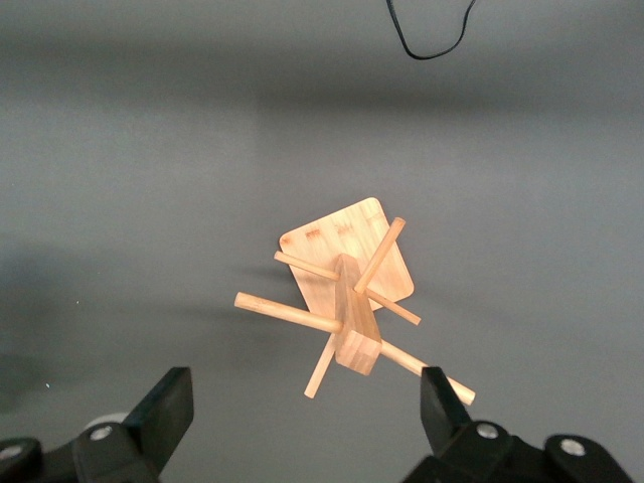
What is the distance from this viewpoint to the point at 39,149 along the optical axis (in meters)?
0.599

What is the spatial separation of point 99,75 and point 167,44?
11.6cm

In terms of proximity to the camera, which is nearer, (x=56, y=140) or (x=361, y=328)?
(x=361, y=328)

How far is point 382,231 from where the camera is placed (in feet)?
1.943

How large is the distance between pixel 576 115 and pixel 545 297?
27.7cm

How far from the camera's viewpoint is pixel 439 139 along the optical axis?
58.1 cm

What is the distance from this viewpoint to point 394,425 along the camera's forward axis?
0.631 metres

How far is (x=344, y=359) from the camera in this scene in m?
0.254

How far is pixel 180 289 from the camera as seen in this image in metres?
0.616

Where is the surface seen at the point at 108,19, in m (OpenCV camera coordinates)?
(-0.324, -0.334, 0.576)

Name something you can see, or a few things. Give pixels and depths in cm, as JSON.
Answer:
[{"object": "wooden rack", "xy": [347, 292], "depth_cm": 32.7}]

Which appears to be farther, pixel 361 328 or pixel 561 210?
pixel 561 210

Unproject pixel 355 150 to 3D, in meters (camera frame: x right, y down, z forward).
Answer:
(0.046, -0.139, 0.586)

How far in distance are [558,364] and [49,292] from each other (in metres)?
0.824

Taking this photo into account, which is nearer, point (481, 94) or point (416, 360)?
point (416, 360)

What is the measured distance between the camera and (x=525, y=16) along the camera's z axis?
0.559 m

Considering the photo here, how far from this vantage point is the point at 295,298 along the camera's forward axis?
612mm

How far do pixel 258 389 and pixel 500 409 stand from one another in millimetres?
393
